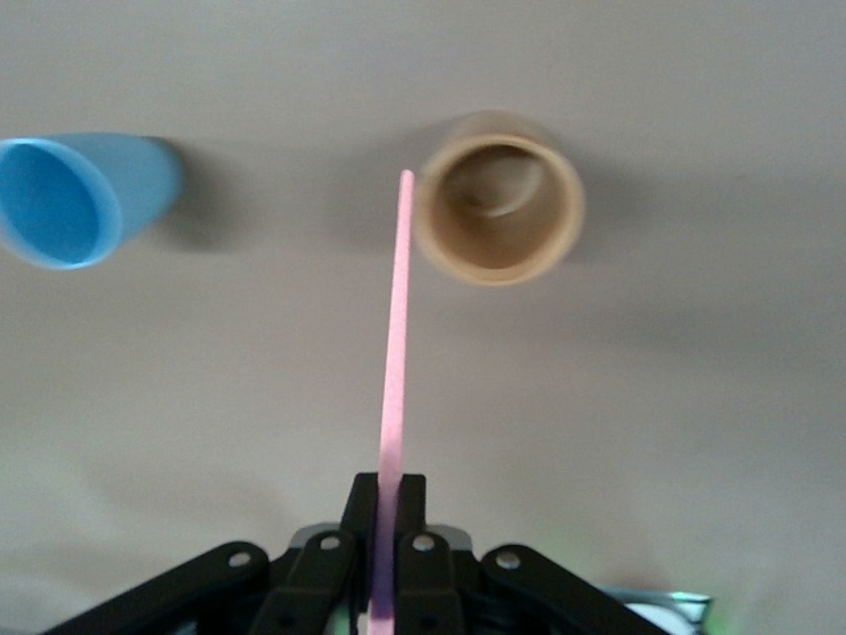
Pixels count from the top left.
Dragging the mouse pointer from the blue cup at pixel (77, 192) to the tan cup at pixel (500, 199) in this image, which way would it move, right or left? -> Right
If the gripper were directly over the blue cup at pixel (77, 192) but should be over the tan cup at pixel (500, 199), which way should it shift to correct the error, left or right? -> Right
